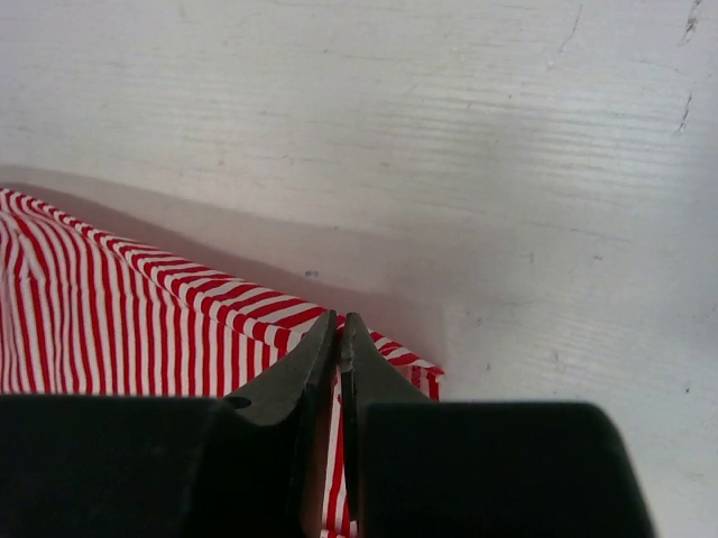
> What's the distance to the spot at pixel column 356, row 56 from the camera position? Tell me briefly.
Its depth is about 7.5 in.
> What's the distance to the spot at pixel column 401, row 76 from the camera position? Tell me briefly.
Its depth is about 7.3 in.
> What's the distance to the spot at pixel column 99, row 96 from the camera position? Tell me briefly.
Its depth is about 9.1 in.
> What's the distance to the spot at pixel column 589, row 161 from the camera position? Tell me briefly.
Its depth is about 6.9 in.
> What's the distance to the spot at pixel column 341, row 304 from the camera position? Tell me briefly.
Its depth is about 8.7 in.
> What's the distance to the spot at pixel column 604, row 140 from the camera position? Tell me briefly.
Its depth is about 6.7 in.
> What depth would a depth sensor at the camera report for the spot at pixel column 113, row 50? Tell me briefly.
That's 8.7 in.
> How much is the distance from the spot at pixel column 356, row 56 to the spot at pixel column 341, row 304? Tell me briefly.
My estimate is 4.5 in.
